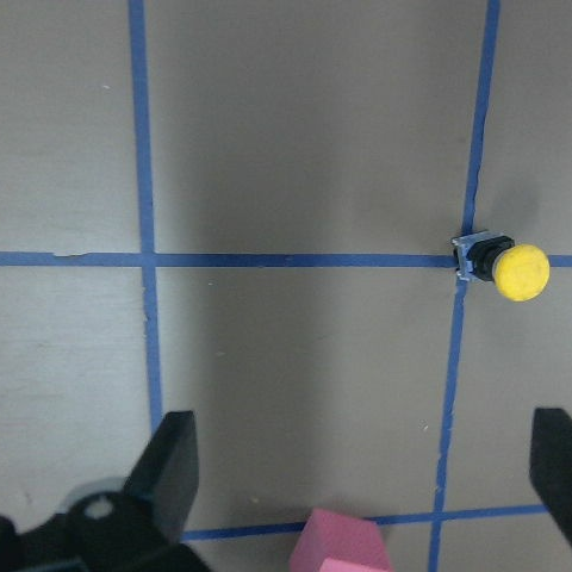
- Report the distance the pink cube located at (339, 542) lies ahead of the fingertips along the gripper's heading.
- 0.252 m
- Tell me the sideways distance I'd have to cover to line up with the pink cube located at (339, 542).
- 0.004 m to the left
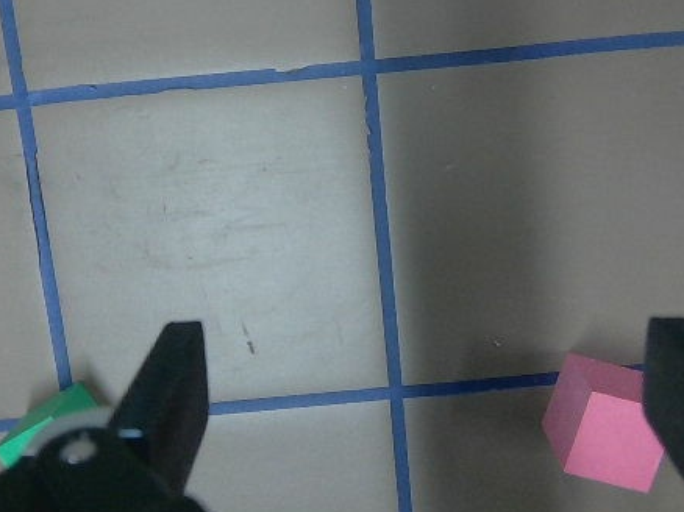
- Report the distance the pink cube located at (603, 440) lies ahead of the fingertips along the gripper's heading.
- 0.291 m
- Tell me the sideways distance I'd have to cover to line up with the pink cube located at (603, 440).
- 0.136 m to the right
